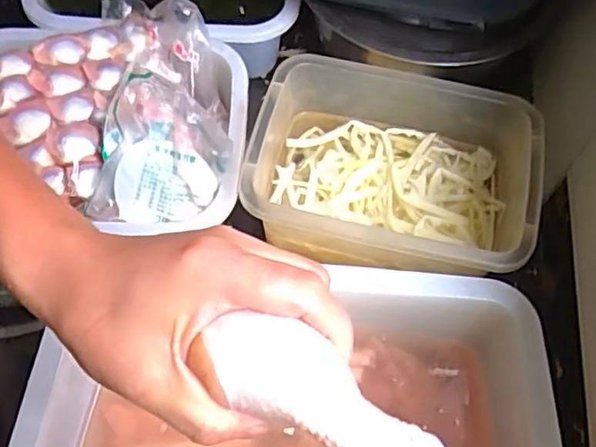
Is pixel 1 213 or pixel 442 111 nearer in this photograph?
pixel 1 213

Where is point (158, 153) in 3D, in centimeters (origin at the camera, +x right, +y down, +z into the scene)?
(-13.2, -6.6, 56.1)

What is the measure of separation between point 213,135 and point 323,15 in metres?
0.169

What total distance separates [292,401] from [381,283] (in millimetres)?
252

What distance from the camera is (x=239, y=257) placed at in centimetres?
24.1

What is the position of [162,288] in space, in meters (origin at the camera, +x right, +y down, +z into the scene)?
(-0.054, 0.026, 0.239)

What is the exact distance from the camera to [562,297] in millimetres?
566

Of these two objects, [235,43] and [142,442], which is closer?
[142,442]

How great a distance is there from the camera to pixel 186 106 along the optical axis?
0.558 m

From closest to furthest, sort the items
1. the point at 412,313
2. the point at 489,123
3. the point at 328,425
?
the point at 328,425
the point at 412,313
the point at 489,123

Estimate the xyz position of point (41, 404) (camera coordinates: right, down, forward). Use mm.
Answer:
(-186, 131, 431)

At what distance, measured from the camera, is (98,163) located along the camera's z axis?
1.867 ft

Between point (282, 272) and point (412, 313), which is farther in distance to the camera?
point (412, 313)

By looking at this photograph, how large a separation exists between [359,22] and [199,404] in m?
0.455

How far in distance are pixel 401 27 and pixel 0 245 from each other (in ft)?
1.462

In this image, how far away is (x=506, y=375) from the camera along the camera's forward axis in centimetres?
48.2

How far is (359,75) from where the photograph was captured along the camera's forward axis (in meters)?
0.555

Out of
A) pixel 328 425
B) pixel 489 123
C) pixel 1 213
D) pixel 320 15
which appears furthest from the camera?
pixel 320 15

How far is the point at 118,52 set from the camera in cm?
60.2

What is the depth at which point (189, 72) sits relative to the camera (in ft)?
1.996

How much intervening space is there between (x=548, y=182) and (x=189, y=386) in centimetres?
49.3

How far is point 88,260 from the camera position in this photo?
0.836ft

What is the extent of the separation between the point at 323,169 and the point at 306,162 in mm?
21
